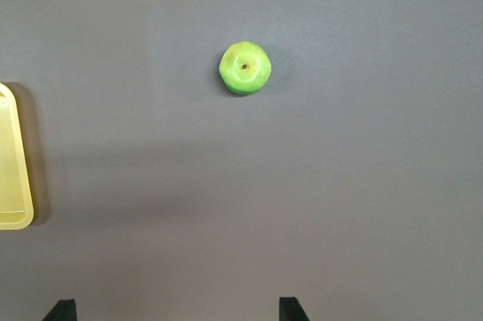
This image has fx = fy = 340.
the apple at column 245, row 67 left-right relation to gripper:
right
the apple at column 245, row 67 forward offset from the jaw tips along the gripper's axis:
37.5 cm
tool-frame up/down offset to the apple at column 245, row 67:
up: 18.6 cm
